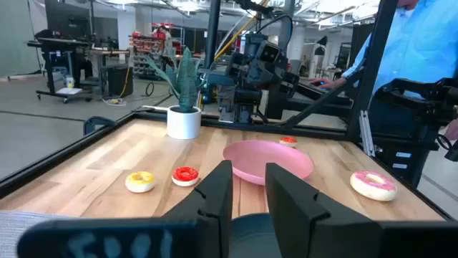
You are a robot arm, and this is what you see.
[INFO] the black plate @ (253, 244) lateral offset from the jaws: 16 millimeters to the right
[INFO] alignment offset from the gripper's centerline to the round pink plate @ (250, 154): 30 millimeters to the right, then 155 millimeters down
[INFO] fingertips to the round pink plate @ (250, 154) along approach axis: 343 millimeters
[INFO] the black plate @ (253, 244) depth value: 276 millimeters
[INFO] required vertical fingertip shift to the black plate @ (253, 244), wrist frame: 166 millimeters down
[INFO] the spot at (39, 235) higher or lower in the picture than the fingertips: lower
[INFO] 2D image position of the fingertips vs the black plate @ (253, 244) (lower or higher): higher
